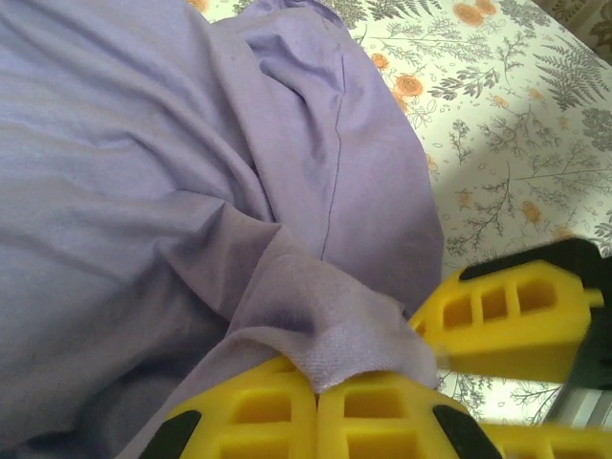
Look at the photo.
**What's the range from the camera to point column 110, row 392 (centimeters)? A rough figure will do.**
around 18 cm

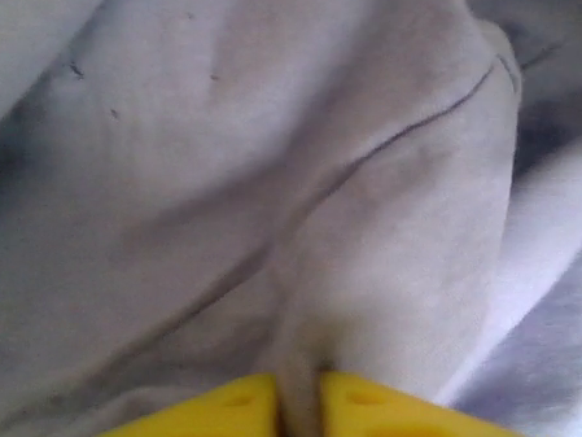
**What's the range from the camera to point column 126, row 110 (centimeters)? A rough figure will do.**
around 10 cm

